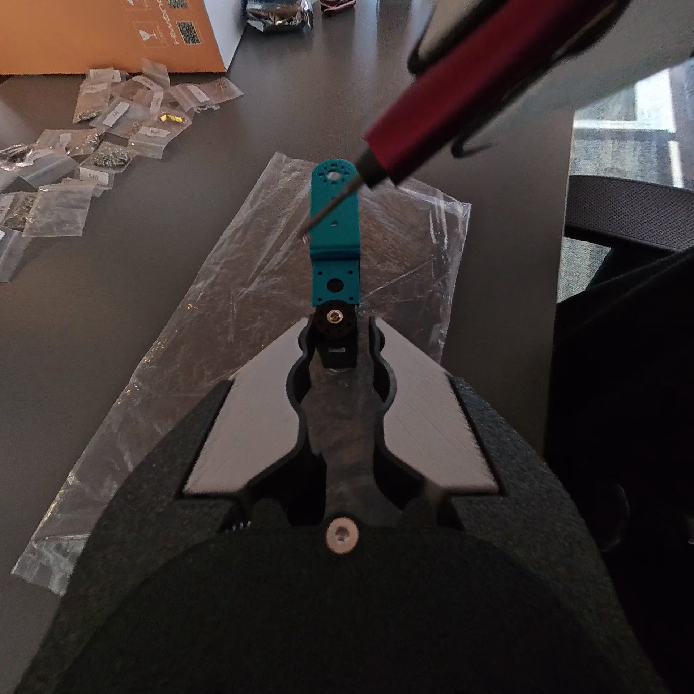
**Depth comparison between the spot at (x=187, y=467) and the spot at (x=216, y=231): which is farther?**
spot at (x=216, y=231)

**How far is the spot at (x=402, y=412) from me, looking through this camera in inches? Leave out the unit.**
3.2

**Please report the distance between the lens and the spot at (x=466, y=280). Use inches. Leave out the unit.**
7.9

